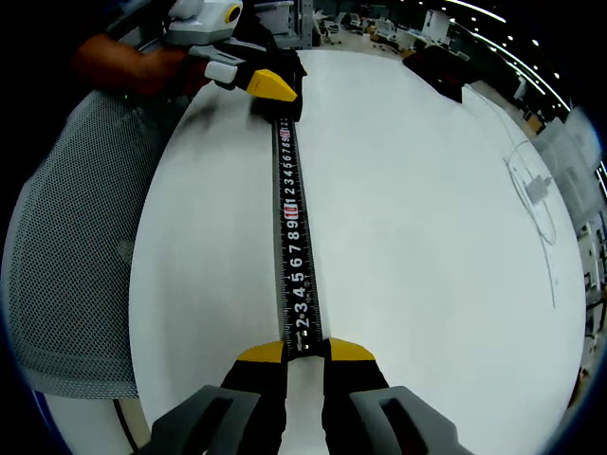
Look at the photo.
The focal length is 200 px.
Estimate, in the real 3D scene, the distance from the spot at pixel (210, 301) to the spot at pixel (347, 257). Measure in m. Digits only.
=> 0.109
Is the spot at pixel (210, 301) at less than 0.1 metres from the camera?
=> No
Is the spot at pixel (164, 118) farther from the camera than the spot at pixel (216, 253)?
=> Yes
How far is the spot at pixel (161, 233) from where the picture was taken? Measure in m. Digits only.
=> 0.154
Report the depth value at the spot at pixel (427, 113). Measure in m. Digits only.
=> 0.235
